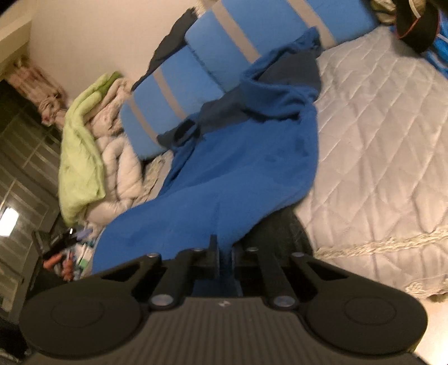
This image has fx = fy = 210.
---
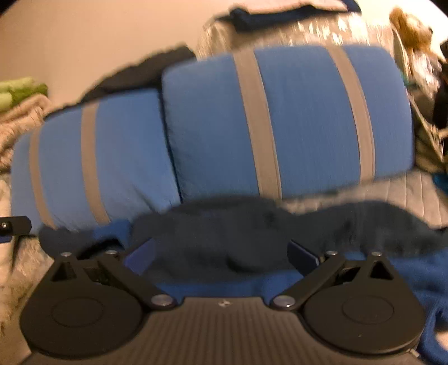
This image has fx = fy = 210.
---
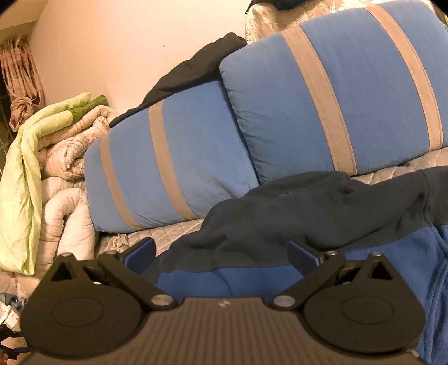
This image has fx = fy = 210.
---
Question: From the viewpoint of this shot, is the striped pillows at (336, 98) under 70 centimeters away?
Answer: yep

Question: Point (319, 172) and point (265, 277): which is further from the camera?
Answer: point (319, 172)

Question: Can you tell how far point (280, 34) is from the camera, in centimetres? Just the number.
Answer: 32.6

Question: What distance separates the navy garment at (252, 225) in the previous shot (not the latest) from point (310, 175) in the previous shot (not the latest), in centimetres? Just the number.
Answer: 16.6

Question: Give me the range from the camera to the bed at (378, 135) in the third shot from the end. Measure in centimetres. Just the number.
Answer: 21.5

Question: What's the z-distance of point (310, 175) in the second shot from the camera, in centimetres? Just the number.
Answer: 37.1

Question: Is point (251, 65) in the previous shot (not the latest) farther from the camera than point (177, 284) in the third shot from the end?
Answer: yep

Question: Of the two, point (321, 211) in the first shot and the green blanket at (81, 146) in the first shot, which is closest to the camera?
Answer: point (321, 211) in the first shot

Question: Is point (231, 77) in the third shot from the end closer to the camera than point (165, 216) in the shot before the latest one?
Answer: nope

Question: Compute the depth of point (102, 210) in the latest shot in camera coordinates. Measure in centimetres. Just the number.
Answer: 58.4

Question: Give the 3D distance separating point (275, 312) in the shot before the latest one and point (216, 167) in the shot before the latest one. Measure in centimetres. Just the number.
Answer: 34.6

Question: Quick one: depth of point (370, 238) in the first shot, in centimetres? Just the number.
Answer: 17.0

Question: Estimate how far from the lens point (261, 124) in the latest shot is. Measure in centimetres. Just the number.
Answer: 38.1

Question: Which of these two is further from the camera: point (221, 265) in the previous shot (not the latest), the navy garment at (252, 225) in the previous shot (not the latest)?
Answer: navy garment at (252, 225) in the previous shot (not the latest)

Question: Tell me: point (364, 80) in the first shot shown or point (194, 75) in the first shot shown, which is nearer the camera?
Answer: point (364, 80) in the first shot shown

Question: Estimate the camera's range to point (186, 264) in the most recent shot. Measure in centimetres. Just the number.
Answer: 30.5

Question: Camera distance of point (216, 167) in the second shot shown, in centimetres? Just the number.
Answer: 38.7

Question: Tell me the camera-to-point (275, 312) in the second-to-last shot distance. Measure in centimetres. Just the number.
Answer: 5.0

